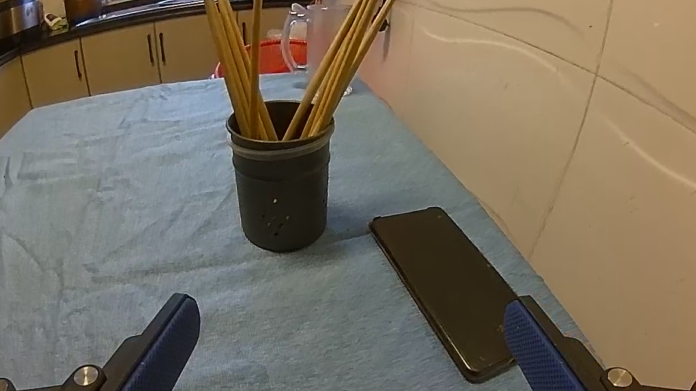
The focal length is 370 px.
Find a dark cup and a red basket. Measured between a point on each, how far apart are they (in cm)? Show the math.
Dark cup: pixel (279, 178), depth ≈ 25.4 cm
Red basket: pixel (269, 61), depth ≈ 106.0 cm
Gap across the image ≈ 43.3 cm
Depth gap = 106.0 − 25.4 = 80.6 cm
Distance = √(gap across the image² + depth gap²) = √(43.3² + 80.6²) = 91.5 cm
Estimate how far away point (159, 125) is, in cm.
48.1
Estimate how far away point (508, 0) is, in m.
0.411
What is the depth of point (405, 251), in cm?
28.8
